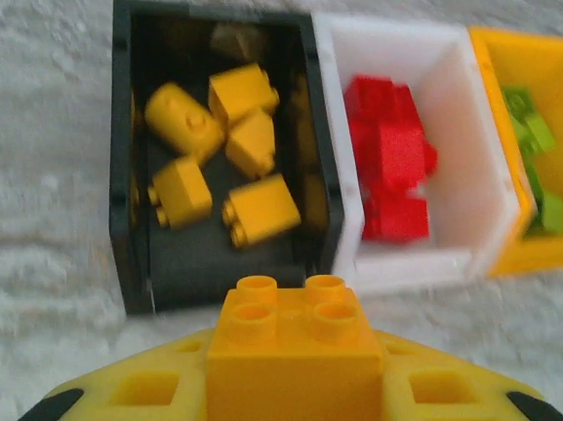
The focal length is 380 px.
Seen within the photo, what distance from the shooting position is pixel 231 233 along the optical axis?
0.263 metres

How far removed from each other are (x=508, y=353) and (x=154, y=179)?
0.298m

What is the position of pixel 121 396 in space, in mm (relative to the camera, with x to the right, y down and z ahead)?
(-26, 30, 63)

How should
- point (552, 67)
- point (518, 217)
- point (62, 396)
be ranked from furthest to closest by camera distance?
1. point (552, 67)
2. point (518, 217)
3. point (62, 396)

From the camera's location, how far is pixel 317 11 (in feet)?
1.151

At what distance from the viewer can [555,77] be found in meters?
0.325

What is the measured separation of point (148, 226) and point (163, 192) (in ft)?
0.087

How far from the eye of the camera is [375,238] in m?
0.279

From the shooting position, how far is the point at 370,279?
0.245 metres

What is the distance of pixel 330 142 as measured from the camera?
0.223 m

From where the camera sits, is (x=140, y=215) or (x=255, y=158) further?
(x=255, y=158)

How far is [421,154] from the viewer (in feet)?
0.824

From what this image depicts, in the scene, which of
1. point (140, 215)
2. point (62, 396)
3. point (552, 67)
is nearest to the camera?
point (62, 396)

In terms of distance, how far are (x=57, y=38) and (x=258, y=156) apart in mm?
181

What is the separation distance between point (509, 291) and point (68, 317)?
0.330 meters

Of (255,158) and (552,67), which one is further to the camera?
(552,67)

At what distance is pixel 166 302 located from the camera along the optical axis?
8.32 inches

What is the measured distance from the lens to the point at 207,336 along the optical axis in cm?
8.6

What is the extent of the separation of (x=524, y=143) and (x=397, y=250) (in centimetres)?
15.1

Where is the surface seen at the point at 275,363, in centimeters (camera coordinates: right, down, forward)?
(-0.1, 2.7, 6.7)

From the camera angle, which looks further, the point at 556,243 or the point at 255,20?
the point at 556,243

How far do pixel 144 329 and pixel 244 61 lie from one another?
19.3 centimetres

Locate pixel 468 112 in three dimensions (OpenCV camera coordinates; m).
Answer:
(0.133, -0.069, 0.267)
